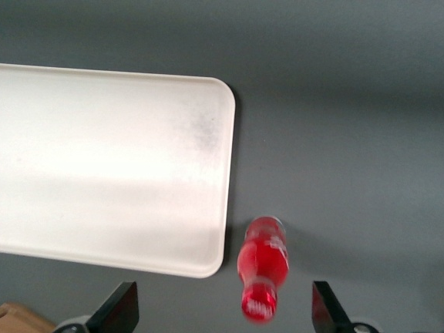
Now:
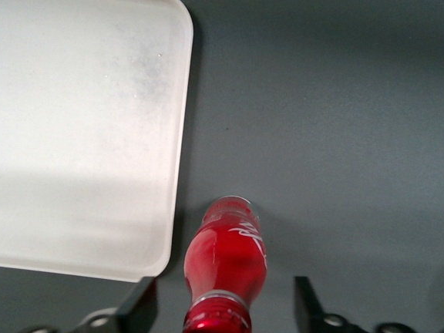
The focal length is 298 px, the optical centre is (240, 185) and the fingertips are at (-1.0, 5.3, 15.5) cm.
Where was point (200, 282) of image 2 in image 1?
[248, 275]
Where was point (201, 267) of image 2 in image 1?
[248, 266]
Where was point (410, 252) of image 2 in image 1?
[406, 255]
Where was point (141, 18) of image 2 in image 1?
[199, 95]
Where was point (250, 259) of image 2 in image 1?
[277, 262]
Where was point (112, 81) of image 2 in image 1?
[180, 138]
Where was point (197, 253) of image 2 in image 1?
[245, 257]
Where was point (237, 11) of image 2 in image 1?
[265, 85]
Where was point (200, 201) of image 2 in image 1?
[243, 219]
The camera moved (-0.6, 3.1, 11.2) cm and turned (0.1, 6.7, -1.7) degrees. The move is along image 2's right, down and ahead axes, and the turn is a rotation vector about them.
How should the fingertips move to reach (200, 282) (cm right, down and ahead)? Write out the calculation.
Match in image 1: (248, 275)
Lens distortion: small, but the shift is too small to rely on once the turn is undone
Depth ≈ 14.5 cm
Right of the camera = (x - centre x) · depth / focal length = (200 - 240) · 14.5 / 298 = -1.9 cm
Down from the camera = (y - centre y) · depth / focal length = (282 - 185) · 14.5 / 298 = 4.7 cm
Offset = (right, down, depth) - fingertips = (-1.9, 4.7, 14.5) - (-1.0, 5.3, 15.5) = (-0.9, -0.6, -1.0) cm
Would closing now pinch that exact spot? yes
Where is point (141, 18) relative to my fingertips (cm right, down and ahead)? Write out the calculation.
Match in image 1: (199, 95)
Lens distortion: small
Corrected for the turn = (199, 95) rotated by (-0.1, -6.7, 1.7) degrees = (166, 92)
Parallax in y = 92 - 18 = 74 px
Pixels from centre = 92 - 185 = -93 px
Depth = (focal length · move down - pixels from centre · move ahead) / parallax = (298 · 3.1 - (-93) · 11.2) / 74 = (923.8 - (-1041.6)) / 74 = 1965.4 / 74 = 26.6 cm
Right of the camera ≈ -8.9 cm
Down from the camera ≈ -15.1 cm
Offset = (right, down, depth) - fingertips = (-8.9, -15.1, 26.6) - (-1.0, 5.3, 15.5) = (-7.9, -20.4, 11.1) cm
Would closing now pinch that exact spot? no
